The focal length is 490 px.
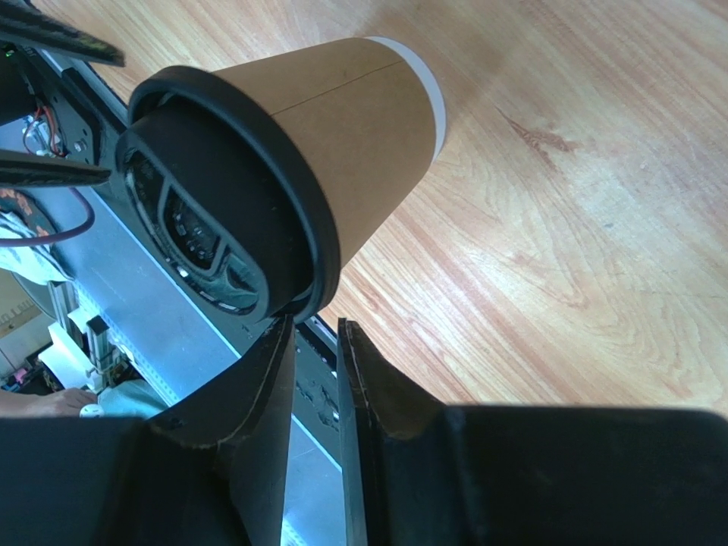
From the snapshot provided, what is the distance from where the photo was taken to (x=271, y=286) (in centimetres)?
13.3

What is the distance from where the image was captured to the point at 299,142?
0.13 meters

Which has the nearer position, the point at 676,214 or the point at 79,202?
the point at 676,214

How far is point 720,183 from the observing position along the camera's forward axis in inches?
6.04

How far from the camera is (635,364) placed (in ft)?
0.68

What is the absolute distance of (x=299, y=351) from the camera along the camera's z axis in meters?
0.39

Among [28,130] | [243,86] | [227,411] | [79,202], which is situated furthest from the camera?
[79,202]

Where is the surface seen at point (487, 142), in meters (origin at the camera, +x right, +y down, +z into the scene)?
(0.046, -0.049, 0.190)

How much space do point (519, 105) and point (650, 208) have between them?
55 millimetres

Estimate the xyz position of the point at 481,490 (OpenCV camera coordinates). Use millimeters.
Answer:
(7, 14, 32)

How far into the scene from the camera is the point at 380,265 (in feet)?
0.89

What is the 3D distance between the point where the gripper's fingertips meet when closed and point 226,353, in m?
0.37

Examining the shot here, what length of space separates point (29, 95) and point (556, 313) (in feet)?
1.46

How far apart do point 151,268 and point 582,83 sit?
1.467 ft

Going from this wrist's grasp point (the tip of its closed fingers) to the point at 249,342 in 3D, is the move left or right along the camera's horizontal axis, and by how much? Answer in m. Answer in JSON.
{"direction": "left", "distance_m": 0.088}

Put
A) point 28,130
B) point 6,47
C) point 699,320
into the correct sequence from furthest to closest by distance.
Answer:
1. point 28,130
2. point 6,47
3. point 699,320

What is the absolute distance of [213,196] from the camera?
0.12 metres

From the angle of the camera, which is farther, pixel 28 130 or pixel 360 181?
pixel 28 130

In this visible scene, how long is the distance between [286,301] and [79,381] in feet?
3.47

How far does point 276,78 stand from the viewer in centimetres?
13.7

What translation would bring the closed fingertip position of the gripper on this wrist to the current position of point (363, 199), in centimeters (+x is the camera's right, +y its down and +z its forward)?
(1.5, -3.9, -0.1)

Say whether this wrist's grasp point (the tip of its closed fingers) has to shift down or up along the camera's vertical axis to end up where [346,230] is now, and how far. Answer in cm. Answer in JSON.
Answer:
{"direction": "up", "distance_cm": 2.9}

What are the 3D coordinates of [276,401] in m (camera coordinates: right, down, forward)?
(-0.018, 0.026, 0.099)

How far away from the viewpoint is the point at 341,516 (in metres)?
0.55

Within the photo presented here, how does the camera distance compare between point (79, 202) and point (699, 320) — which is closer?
point (699, 320)

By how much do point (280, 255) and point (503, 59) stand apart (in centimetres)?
10.4

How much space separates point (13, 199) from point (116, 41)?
0.51m
